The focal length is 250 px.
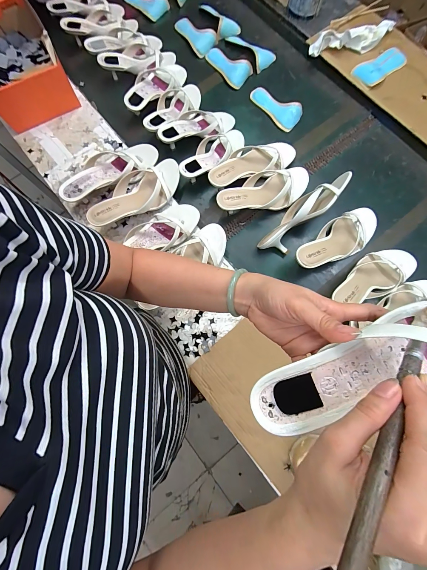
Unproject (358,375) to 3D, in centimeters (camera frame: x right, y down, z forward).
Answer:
(12.8, 8.0, 22.1)

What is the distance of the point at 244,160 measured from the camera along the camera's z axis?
0.66 meters

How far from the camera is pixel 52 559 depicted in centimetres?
15.9

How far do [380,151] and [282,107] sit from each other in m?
0.31

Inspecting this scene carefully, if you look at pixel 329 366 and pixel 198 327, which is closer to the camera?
pixel 329 366

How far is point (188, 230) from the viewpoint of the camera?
0.59 m

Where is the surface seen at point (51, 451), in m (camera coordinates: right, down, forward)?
(-0.106, 0.109, 0.163)

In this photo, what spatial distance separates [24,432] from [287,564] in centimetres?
20.1

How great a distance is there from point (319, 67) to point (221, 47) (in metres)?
0.32

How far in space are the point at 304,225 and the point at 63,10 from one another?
985mm

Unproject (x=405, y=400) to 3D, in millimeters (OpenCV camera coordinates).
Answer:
(125, 74, 162)

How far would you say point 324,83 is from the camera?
0.77 meters

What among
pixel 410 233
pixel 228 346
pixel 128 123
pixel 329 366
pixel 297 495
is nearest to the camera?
pixel 297 495

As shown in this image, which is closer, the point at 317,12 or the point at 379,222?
the point at 379,222

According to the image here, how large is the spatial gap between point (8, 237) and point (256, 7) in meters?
1.19

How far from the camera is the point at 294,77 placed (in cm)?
76.1

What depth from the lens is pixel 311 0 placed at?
775 millimetres

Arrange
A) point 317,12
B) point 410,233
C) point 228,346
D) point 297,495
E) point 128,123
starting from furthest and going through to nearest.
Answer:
point 317,12, point 128,123, point 410,233, point 228,346, point 297,495

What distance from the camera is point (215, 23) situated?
782mm

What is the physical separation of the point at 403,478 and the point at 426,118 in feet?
3.16

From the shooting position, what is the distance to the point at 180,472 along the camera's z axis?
1150 mm

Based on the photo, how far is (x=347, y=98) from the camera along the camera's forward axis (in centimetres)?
75.9
